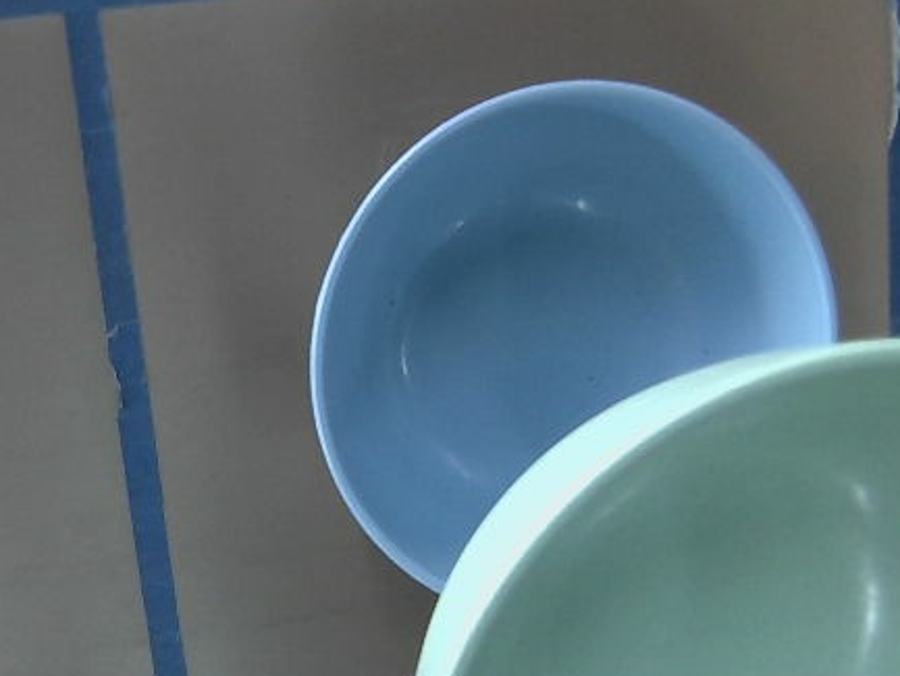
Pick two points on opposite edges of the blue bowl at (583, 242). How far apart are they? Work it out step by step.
Real size ≈ 12.8 cm
Edge pixels: (318, 435), (762, 153)
Size in pixels = √((762 - 318)² + (435 - 153)²) = 526 px
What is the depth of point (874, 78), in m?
0.289
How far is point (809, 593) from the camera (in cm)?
17.8
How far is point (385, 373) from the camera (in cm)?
27.6
